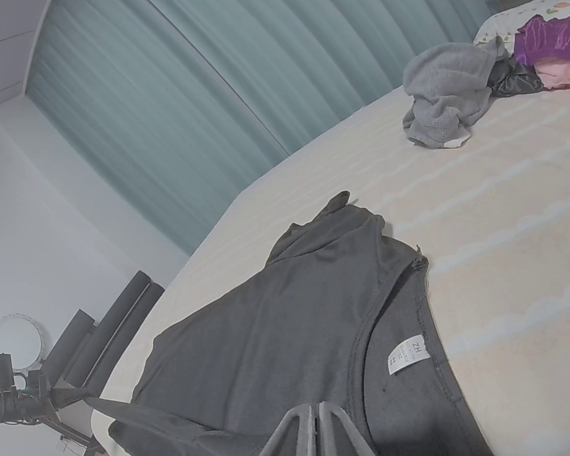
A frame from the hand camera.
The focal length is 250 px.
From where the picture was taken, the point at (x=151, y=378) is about 41.6cm away.
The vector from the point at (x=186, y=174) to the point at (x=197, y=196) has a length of 21.2cm.
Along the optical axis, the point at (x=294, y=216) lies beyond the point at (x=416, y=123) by 15.9cm.
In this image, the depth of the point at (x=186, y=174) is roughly 206.6cm.
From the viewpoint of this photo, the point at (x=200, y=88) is 161.5cm away.
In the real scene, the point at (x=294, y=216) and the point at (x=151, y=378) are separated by 45.0cm, point to point.
